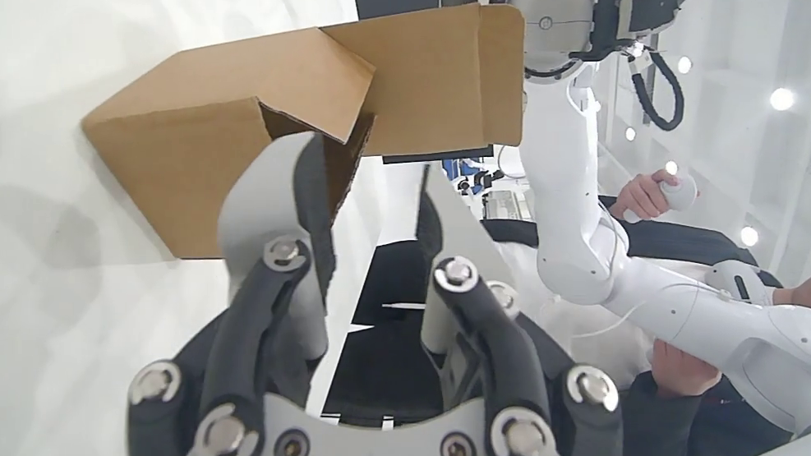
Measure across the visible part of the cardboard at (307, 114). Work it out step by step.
True size ≈ 19.4 cm
Endpoints: (120, 182), (522, 37)
Apparent size = √((522 − 120)² + (182 − 37)²) = 427 px
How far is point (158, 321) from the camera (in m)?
0.19
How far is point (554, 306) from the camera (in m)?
0.69
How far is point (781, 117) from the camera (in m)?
4.14
